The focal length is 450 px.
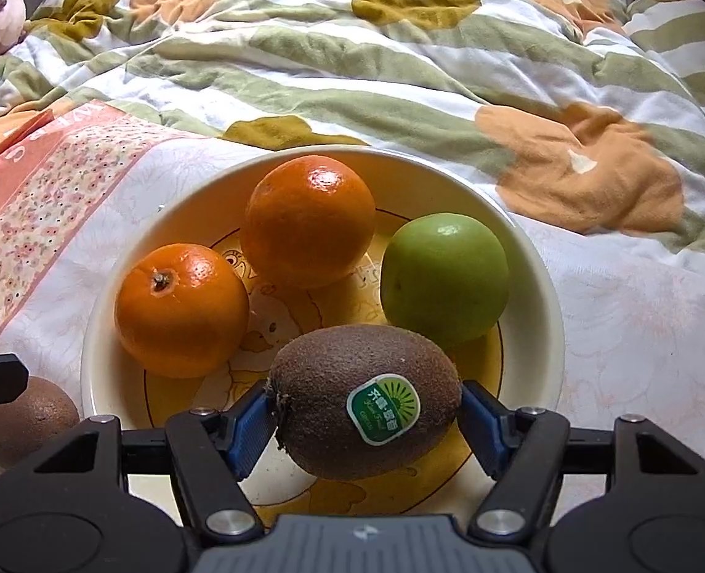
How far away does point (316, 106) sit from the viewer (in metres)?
0.602

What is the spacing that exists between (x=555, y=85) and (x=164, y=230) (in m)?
0.571

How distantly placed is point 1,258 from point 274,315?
0.228 m

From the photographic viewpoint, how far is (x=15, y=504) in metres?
0.050

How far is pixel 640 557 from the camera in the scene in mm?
43

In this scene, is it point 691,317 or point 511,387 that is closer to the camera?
point 511,387

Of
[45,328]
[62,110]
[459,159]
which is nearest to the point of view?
[45,328]

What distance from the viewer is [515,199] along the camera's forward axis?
470mm

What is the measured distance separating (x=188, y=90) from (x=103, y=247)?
553 mm

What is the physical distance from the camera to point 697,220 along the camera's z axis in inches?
16.99

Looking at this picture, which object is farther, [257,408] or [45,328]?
[45,328]

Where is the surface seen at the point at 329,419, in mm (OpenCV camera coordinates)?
(-6, 33, 112)

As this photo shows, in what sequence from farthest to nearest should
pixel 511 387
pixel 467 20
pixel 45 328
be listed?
pixel 467 20 > pixel 45 328 > pixel 511 387

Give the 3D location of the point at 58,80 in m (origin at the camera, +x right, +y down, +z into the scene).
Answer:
(-0.634, -0.438, 0.764)

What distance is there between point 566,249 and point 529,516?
20.0 cm

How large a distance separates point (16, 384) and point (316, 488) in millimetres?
117

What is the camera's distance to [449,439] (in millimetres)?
169

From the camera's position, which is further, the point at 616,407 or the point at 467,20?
the point at 467,20

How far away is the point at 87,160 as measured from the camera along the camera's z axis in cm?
30.6

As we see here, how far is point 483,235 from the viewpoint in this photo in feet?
0.544

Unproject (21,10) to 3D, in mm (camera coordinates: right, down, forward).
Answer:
(-812, -665, 743)

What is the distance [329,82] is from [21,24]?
85.8cm

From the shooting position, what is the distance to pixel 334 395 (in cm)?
11.3
